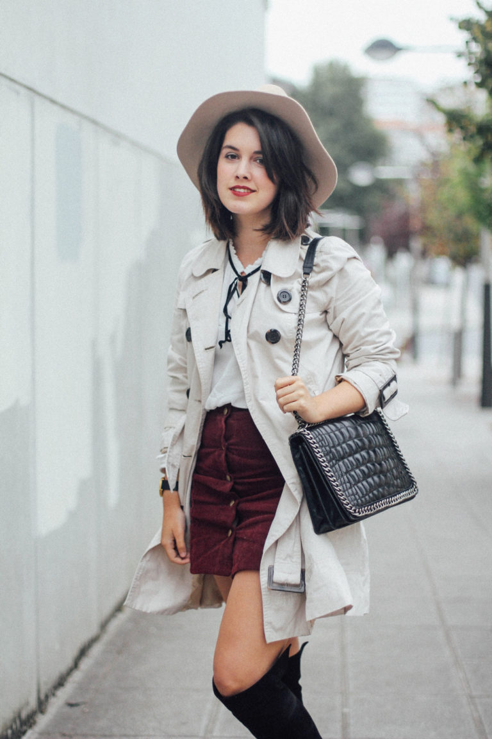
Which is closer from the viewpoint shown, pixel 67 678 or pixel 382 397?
pixel 382 397

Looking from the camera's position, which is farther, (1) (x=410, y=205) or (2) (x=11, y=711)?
(1) (x=410, y=205)

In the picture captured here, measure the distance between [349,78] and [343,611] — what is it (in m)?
55.8

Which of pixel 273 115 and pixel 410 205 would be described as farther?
pixel 410 205

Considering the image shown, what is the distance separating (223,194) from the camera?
2.56m

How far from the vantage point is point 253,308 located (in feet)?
8.13

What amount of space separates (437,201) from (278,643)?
16912 mm

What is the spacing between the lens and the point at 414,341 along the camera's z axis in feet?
68.6

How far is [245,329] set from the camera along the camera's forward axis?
2.44 meters

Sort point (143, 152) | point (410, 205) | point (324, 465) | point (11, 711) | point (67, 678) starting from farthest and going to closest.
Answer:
point (410, 205), point (143, 152), point (67, 678), point (11, 711), point (324, 465)

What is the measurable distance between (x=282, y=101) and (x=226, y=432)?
891mm

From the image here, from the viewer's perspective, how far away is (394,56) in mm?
12250

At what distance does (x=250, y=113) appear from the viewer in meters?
2.59

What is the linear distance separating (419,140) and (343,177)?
29880 millimetres

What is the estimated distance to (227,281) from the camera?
261 cm

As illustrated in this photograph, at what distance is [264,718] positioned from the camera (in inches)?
92.9

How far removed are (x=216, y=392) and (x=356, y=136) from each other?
53.5m

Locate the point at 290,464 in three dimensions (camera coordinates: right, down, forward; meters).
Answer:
(0.11, 0.24, 2.38)

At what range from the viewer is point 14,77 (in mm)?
2941

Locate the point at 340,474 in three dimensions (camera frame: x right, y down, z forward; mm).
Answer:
(231, 256, 2295)

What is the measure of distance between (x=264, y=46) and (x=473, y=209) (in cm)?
400

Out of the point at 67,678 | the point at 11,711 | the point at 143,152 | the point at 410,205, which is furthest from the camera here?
the point at 410,205

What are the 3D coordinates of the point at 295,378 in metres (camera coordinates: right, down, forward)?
(0.12, 0.02, 2.29)
